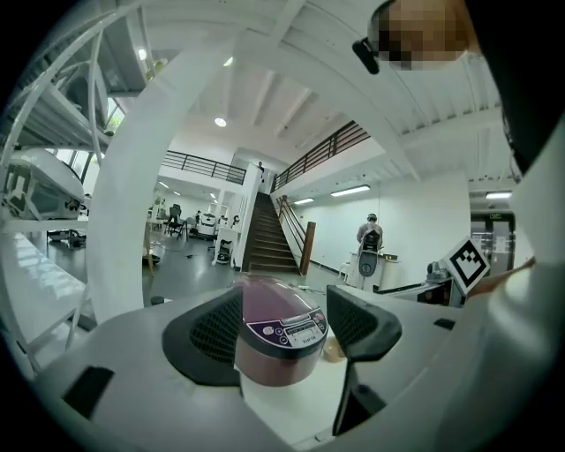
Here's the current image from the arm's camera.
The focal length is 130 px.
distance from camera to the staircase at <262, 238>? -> Approx. 3.61 m
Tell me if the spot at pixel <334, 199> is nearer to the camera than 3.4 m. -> Nope
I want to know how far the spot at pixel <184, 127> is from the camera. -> Approx. 4.76 m
